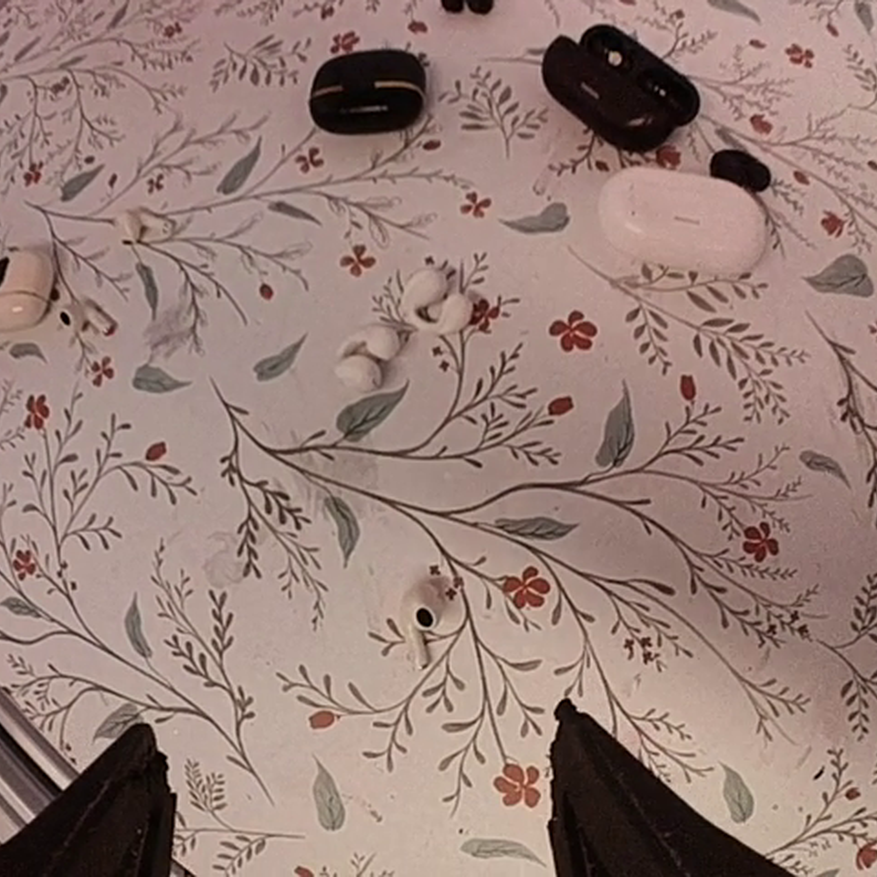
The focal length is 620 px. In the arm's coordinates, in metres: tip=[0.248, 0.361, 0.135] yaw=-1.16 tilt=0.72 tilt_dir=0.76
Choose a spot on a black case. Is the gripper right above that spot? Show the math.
Black case: pixel (368, 92)
Going straight down, the gripper lands at: (460, 654)
Offset right in the image ≈ -0.019 m
Offset up in the image ≈ 0.231 m
Image right, in the arm's axes = (cos(yaw), sin(yaw)) = (cos(-1.16), sin(-1.16)) = (0.399, -0.917)
Image up, in the arm's axes = (-sin(yaw), cos(yaw)) = (0.917, 0.399)
Move = offset right × image right + offset up × image up = -0.019 × (0.399, -0.917) + 0.231 × (0.917, 0.399) = (0.204, 0.110) m
Target = tip + move = (0.248, 0.361) + (0.204, 0.110) = (0.452, 0.471) m
Distance to move = √(0.204² + 0.110²) = 0.232 m
Lined up (within 0.02 m)? 0.232 ≥ 0.02, so no
